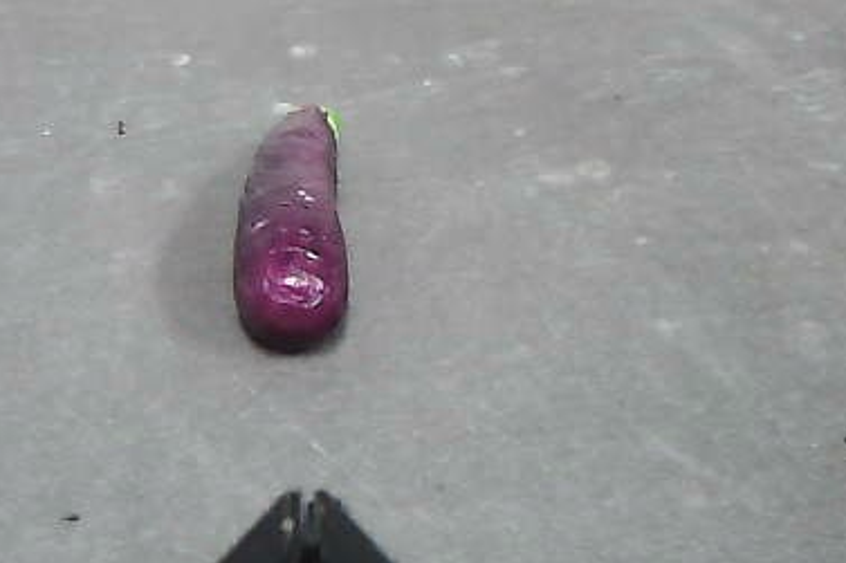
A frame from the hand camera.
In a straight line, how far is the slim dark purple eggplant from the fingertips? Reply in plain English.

Estimated at 18.8 cm.

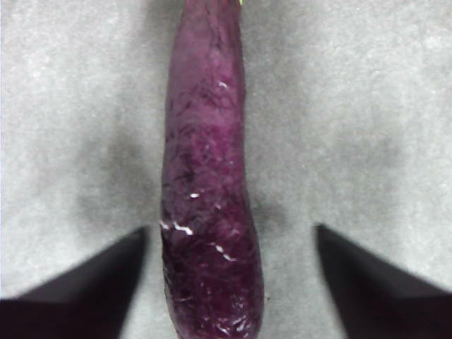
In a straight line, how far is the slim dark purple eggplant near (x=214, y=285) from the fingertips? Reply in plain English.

Estimated at 2.4 cm.

